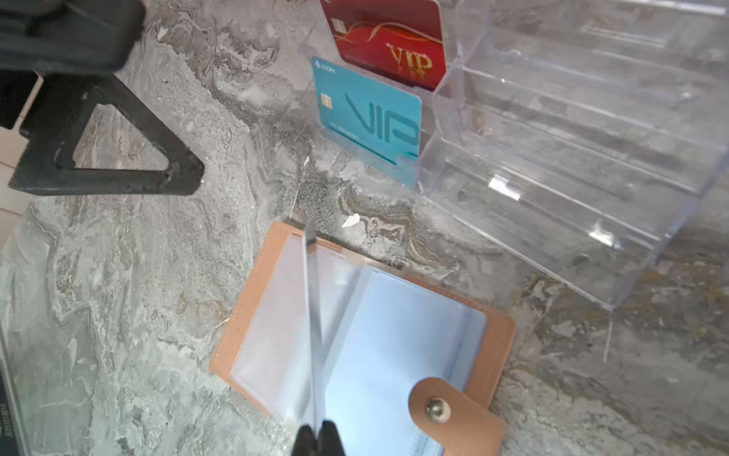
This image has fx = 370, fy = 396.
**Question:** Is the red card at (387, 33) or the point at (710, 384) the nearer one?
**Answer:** point at (710, 384)

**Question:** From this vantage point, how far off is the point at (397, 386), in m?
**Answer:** 0.186

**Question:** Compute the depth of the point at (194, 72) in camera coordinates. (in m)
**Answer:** 0.378

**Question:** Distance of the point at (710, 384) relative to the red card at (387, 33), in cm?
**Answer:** 19.4

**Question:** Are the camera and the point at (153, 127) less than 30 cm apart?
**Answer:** Yes.

